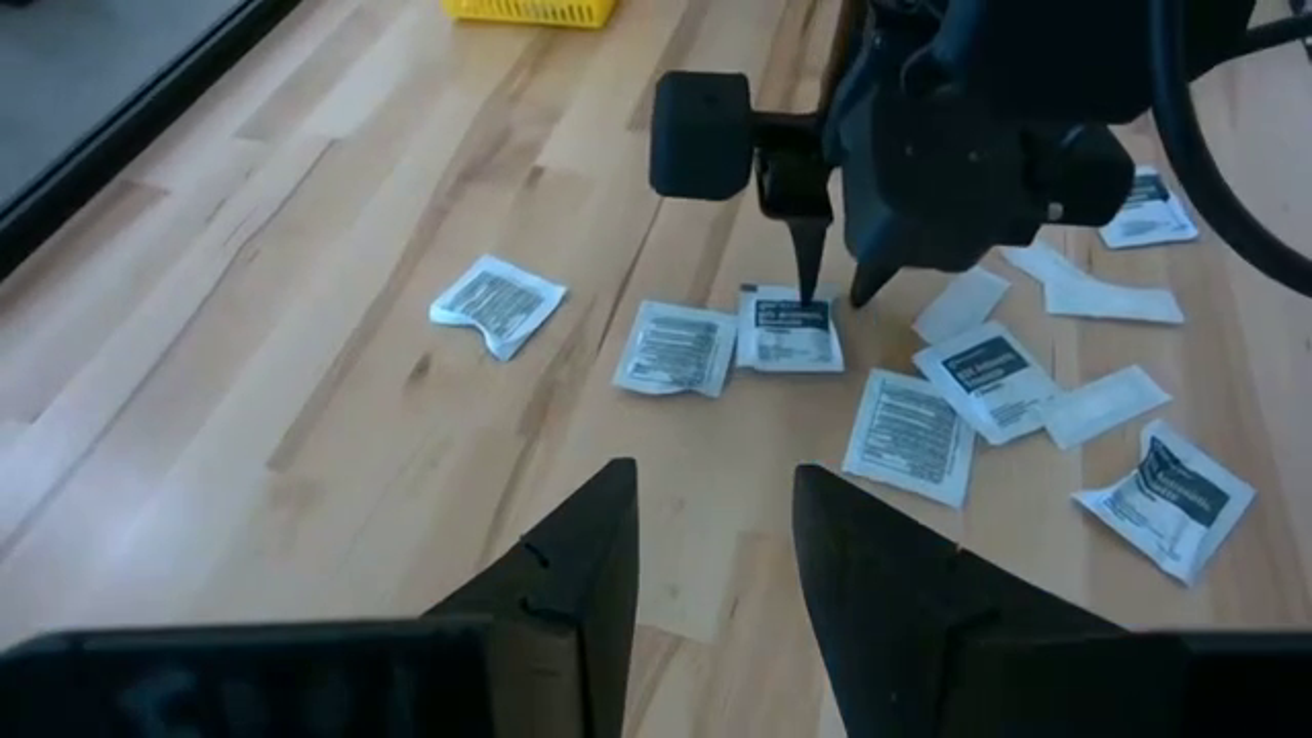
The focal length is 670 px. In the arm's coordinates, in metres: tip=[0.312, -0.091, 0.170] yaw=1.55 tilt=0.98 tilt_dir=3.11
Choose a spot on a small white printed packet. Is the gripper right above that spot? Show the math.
Small white printed packet: at (1173, 509)
Going straight down, the gripper lands at: (686, 690)
Error right in the image ≈ 0.196 m
Error up in the image ≈ 0.062 m
Image right, in the arm's axes = (cos(yaw), sin(yaw)) = (cos(1.55), sin(1.55)) = (0.021, 1.000)
Image up, in the arm's axes = (-sin(yaw), cos(yaw)) = (-1.000, 0.021)
Move = error right × image right + error up × image up = 0.196 × (0.021, 1.000) + 0.062 × (-1.000, 0.021) = (-0.058, 0.197) m
New position = tip + move = (0.312, -0.091) + (-0.058, 0.197) = (0.254, 0.106) m
Length of the move = √((-0.058)² + 0.197²) = 0.205 m
Lined up (within 0.02 m)? 0.205 ≥ 0.02, so no
